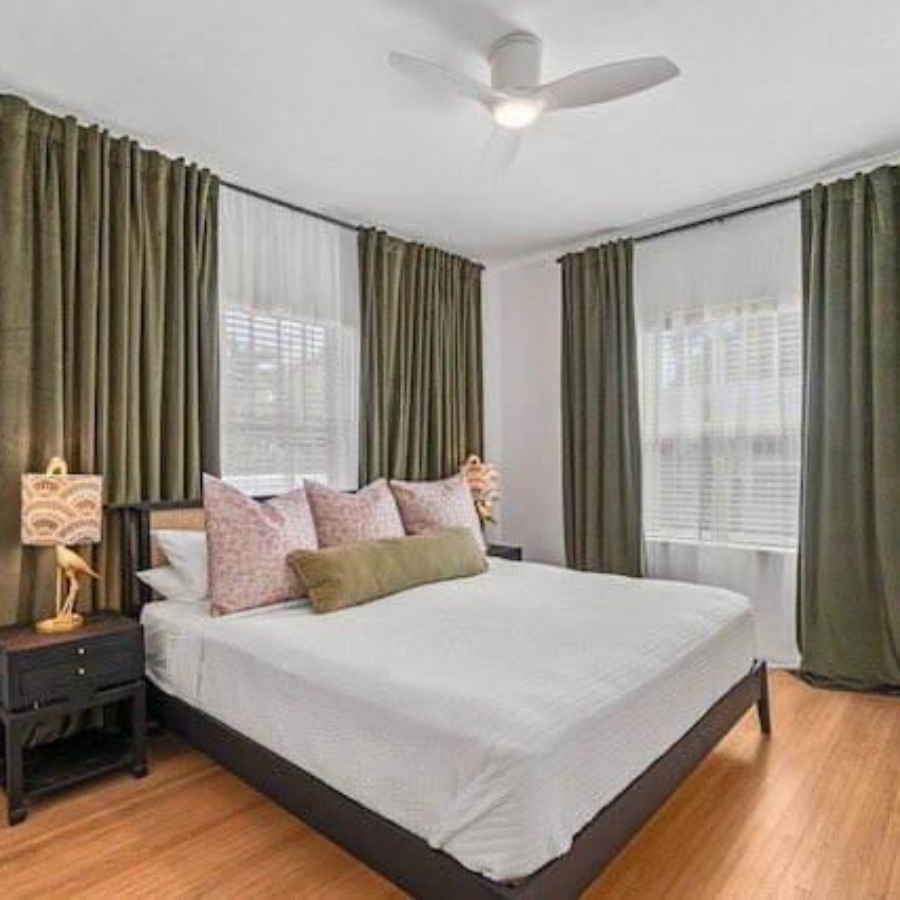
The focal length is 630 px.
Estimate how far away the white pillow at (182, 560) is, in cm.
259.8
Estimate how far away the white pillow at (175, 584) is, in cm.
262.7
